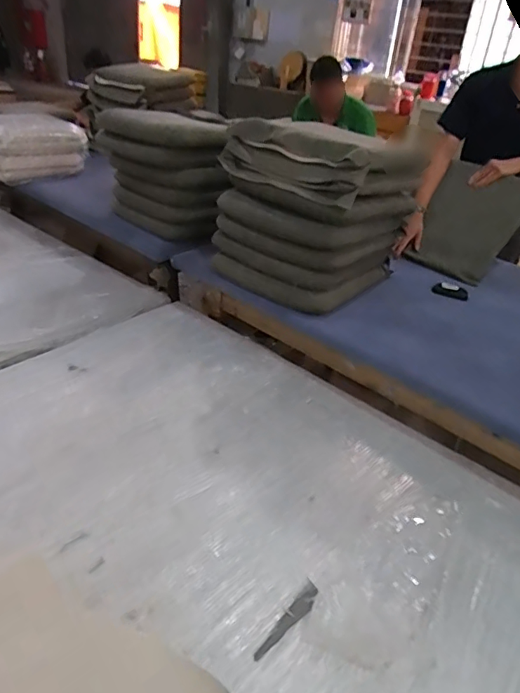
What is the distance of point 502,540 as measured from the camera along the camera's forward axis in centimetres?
99.0

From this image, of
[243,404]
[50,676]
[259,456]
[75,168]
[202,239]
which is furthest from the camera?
[75,168]

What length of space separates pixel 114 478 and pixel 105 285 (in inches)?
35.20

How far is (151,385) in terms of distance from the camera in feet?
4.244

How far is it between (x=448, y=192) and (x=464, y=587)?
1368mm

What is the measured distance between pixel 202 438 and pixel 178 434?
0.055 metres

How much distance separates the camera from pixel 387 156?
1190 mm

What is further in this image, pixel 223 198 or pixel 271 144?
pixel 223 198

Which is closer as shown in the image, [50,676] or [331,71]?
[50,676]

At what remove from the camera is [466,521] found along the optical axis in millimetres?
1016

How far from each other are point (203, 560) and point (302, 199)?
2.924 feet

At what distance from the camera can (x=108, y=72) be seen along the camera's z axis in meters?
2.515

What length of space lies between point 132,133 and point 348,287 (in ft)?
2.806

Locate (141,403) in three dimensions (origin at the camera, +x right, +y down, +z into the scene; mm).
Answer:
(-291, 138, 1241)

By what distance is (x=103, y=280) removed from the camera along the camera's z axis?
179.1cm

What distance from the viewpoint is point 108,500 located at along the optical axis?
3.221 feet

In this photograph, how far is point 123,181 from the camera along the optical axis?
5.722ft

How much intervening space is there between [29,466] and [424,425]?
1.142 meters

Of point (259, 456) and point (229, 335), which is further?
point (229, 335)

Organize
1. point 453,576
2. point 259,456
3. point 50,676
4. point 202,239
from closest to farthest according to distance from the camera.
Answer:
point 50,676, point 453,576, point 259,456, point 202,239

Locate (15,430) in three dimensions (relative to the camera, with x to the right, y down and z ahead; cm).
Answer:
(-54.2, 18.6, 112.8)

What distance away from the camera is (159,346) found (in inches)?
57.01

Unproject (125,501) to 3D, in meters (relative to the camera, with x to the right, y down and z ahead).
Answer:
(-0.261, 0.299, 0.986)
